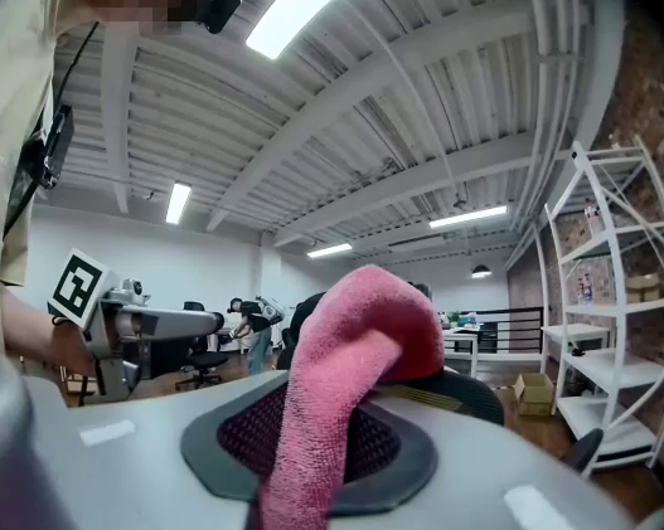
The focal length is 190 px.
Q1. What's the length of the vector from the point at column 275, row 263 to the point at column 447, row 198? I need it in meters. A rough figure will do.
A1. 4.0

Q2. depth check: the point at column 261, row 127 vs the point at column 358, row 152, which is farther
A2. point at column 358, row 152

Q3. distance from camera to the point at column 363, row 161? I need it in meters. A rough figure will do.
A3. 2.4

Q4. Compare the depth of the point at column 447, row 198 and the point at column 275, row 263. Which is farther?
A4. point at column 275, row 263

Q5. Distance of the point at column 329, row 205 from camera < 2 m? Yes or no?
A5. No

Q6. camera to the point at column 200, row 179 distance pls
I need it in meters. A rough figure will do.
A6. 2.4

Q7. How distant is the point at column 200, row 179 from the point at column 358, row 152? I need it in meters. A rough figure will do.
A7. 2.3

